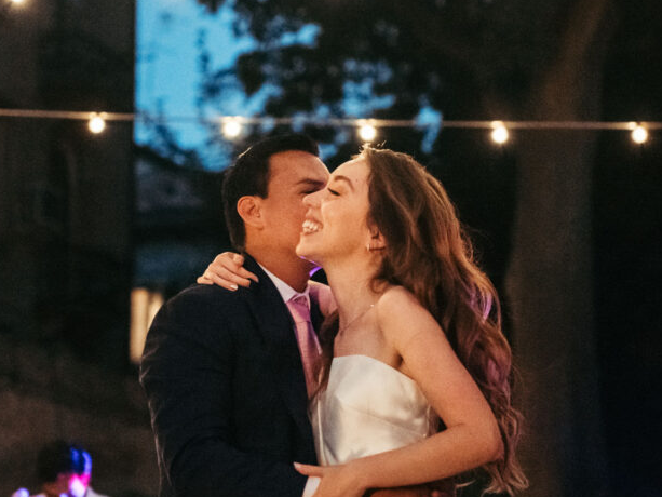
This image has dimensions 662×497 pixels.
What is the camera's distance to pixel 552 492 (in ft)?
23.8

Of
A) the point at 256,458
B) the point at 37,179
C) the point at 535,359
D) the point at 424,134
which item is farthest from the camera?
the point at 37,179

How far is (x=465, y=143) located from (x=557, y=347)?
252 cm

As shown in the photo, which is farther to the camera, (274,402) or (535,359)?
(535,359)

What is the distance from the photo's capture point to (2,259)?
11881 mm

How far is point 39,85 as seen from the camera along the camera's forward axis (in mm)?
12512

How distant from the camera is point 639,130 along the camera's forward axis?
240 inches

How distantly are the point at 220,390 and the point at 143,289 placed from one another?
1082 centimetres

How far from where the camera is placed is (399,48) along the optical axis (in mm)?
10171

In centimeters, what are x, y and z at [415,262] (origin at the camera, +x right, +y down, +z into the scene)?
(15, 2, 235)

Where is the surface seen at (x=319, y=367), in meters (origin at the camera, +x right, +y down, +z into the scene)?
(-0.02, 0.23, 2.44)

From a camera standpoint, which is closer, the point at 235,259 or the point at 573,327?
the point at 235,259

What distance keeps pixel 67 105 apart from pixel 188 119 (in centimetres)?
702

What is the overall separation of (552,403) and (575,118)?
1.72 meters

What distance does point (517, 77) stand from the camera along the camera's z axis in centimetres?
879

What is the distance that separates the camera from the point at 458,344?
7.65 ft

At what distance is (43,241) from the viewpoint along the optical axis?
487 inches

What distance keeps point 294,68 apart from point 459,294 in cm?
789

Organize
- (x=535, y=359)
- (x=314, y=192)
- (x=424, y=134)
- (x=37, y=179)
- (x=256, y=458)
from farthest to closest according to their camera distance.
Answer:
(x=37, y=179)
(x=424, y=134)
(x=535, y=359)
(x=314, y=192)
(x=256, y=458)

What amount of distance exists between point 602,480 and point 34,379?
5.35 meters

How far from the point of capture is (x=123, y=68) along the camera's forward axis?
1321 cm

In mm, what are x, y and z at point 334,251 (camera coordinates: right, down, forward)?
(6, 5, 2408)
